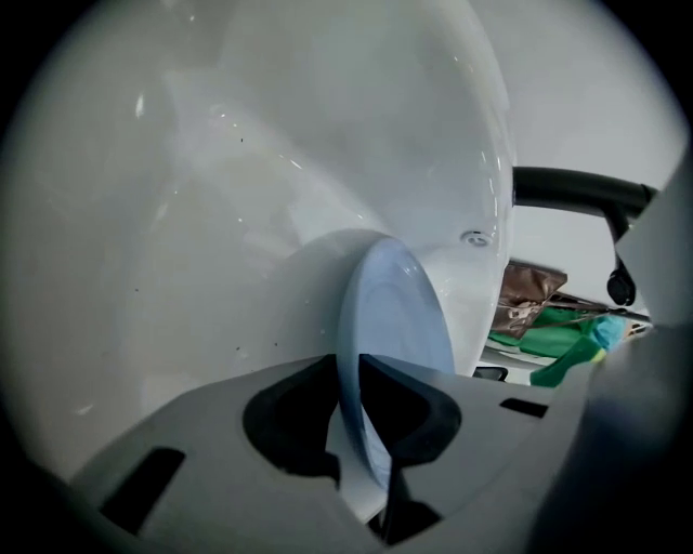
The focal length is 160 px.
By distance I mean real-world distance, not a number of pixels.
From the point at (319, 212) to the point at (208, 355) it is one hundred twenty-two millimetres.
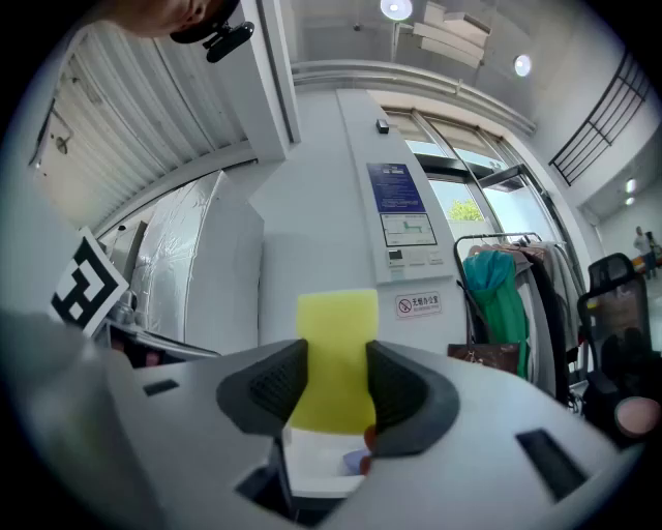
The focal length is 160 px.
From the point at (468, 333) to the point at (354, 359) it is eight hundred sixty-five millimetres.
